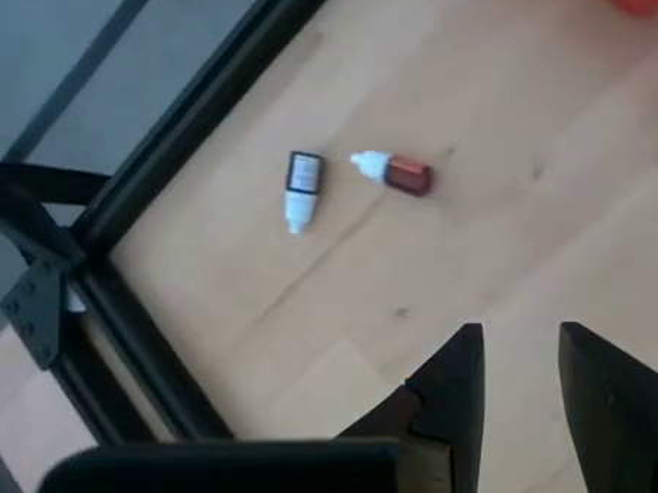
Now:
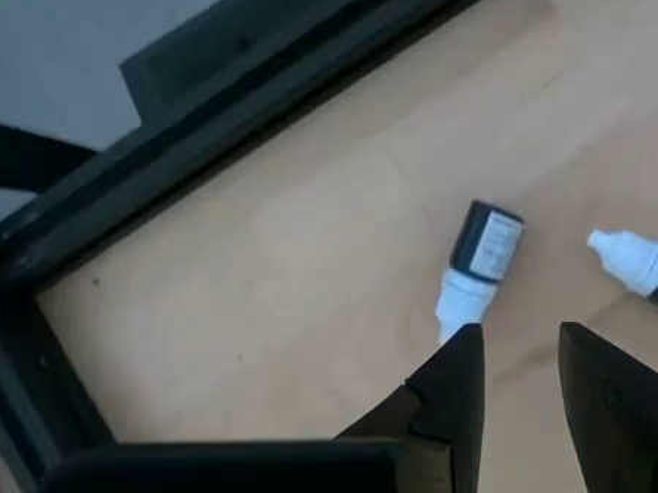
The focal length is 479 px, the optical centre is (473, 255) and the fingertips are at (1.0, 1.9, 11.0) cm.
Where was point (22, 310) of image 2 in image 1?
[101, 263]
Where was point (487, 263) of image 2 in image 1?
[300, 182]
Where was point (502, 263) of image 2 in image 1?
[311, 181]
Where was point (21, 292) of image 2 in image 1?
[100, 251]
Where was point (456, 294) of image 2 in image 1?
[295, 204]
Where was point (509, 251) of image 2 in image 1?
[314, 174]
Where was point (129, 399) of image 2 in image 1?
[160, 300]
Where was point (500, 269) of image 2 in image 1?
[310, 185]
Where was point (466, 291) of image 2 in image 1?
[300, 201]
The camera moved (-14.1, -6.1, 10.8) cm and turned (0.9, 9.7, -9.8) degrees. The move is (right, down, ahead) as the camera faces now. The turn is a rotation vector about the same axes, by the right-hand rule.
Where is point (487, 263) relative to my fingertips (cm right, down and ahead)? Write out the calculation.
In image 1: (300, 182)
Lens distortion: small
Without the rotation = (300, 182) rotated by (-0.9, -9.7, 9.8) degrees = (219, 147)
Disparity in x = 219 − 487 = -268 px
Pixels from centre = 219 − 473 = -254 px
Depth = (focal length × move right − pixels from centre × move ahead) / disparity = (479 × (-14.1) − (-254) × 10.8) / (-268) = (-6753.9 − (-2743.2)) / (-268) = -4010.7 / (-268) = 15.0 cm
Right of the camera = (x − centre x) × depth / focal length = (487 − 473) × 15.0 / 479 = 0.4 cm
Down from the camera = (y − centre y) × depth / focal length = (263 − 255) × 15.0 / 479 = 0.3 cm
Offset = (right, down, depth) − fingertips = (0.4, 0.3, 15.0) − (1.0, 1.9, 11.0) = (-0.6, -1.6, 4.0) cm
Between the fingers? no
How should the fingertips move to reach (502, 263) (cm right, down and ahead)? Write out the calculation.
In image 1: (311, 181)
Lens distortion: small
Without the rotation = (311, 181) rotated by (-0.9, -9.7, 9.8) degrees = (231, 148)
Disparity in x = 231 − 502 = -271 px
Pixels from centre = 231 − 473 = -242 px
Depth = (focal length × move right − pixels from centre × move ahead) / disparity = (479 × (-14.1) − (-242) × 10.8) / (-271) = (-6753.9 − (-2613.6)) / (-271) = -4140.3 / (-271) = 15.3 cm
Right of the camera = (x − centre x) × depth / focal length = (502 − 473) × 15.3 / 479 = 0.9 cm
Down from the camera = (y − centre y) × depth / focal length = (263 − 255) × 15.3 / 479 = 0.3 cm
Offset = (right, down, depth) − fingertips = (0.9, 0.3, 15.3) − (1.0, 1.9, 11.0) = (-0.1, -1.6, 4.3) cm
Between the fingers? no
